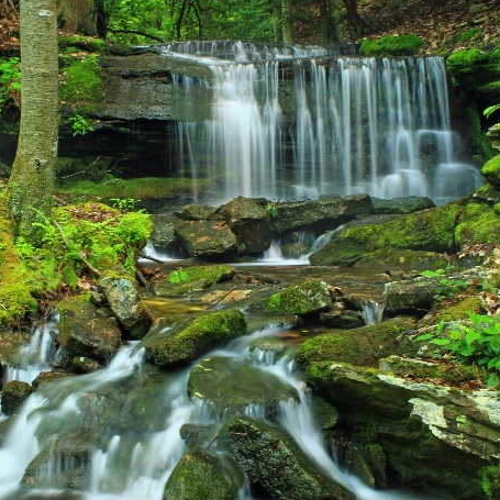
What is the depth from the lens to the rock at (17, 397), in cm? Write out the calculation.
Edge pixels: (26, 382), (2, 412)
Physical span parallel to the image plane ≈ 33.9 cm
Span in the image = sqrt((26 - 2)^2 + (412 - 382)^2) = 38 px
Focal length ≈ 560 px
Depth = focal length * physical span / span in the image = 560 * 33.9 / 38 = 499.6 cm
